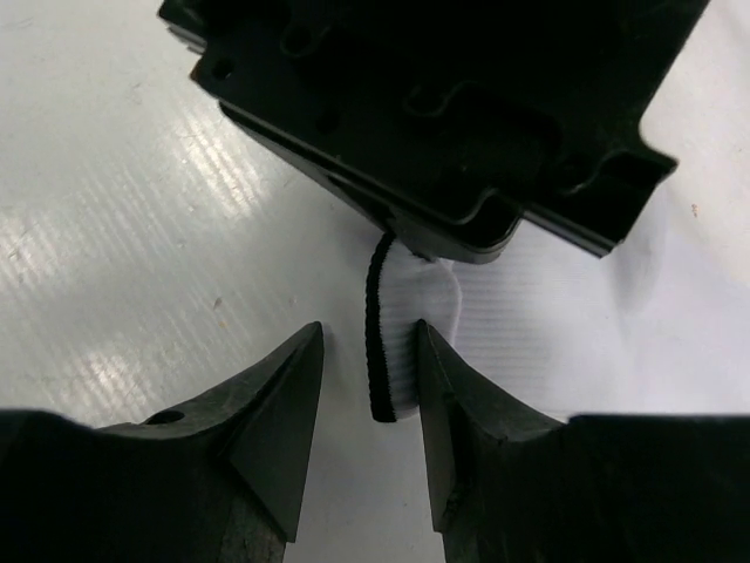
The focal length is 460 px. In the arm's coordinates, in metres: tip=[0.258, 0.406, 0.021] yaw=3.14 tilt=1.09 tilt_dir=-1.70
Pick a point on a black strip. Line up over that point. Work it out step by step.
Black strip: pixel (381, 405)
Going straight down, the gripper lands at: (362, 338)
Offset right in the picture ≈ 0.007 m
Offset up in the picture ≈ -0.022 m
Picture right, in the arm's axes = (cos(yaw), sin(yaw)) = (cos(3.14), sin(3.14)) = (-1.000, 0.002)
Picture up, in the arm's axes = (-sin(yaw), cos(yaw)) = (-0.002, -1.000)
Move = offset right × picture right + offset up × picture up = 0.007 × (-1.000, 0.002) + (-0.022) × (-0.002, -1.000) = (-0.007, 0.022) m
Target = tip + move = (0.258, 0.406) + (-0.007, 0.022) = (0.251, 0.428) m
Distance to move = √((-0.007)² + 0.022²) = 0.023 m
Lined up before the move (within 0.02 m)? 0.023 ≥ 0.02, so no
